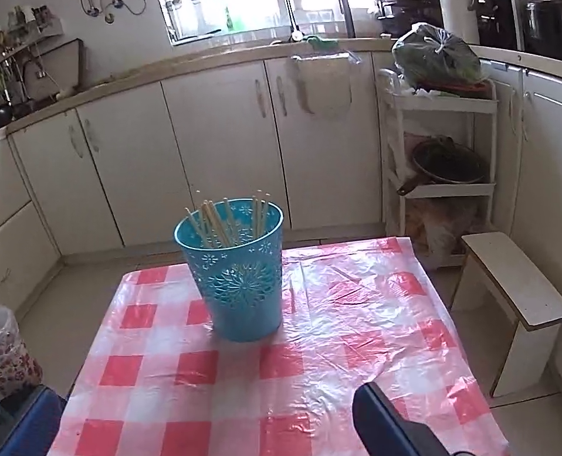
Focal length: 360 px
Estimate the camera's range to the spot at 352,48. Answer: Roughly 111.5 cm
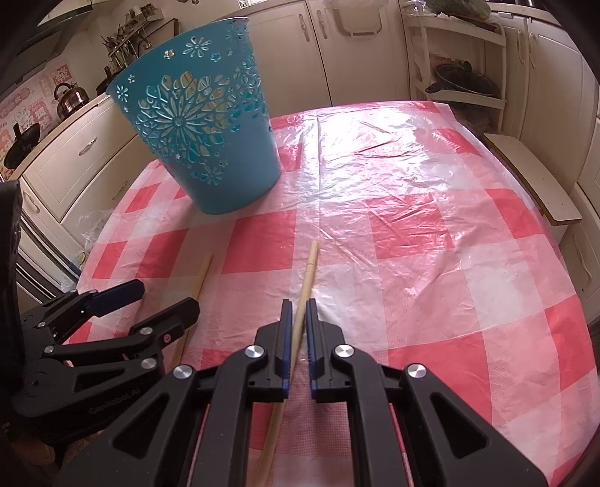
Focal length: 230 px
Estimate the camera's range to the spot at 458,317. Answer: Roughly 10.1 cm
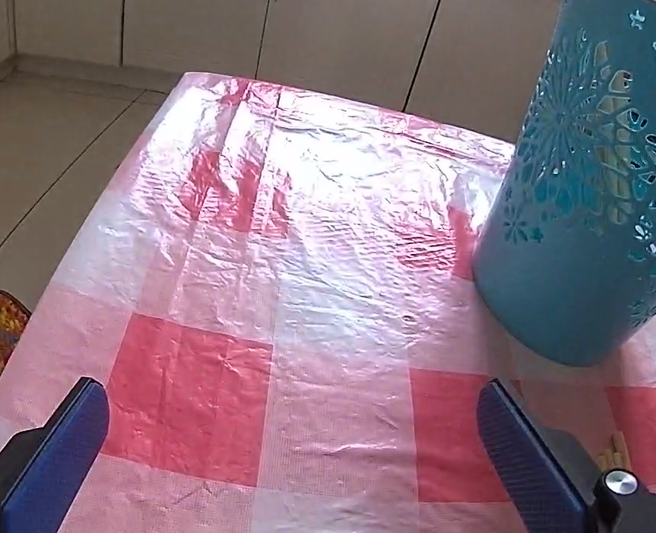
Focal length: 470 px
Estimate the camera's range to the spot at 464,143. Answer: Roughly 33.6 cm
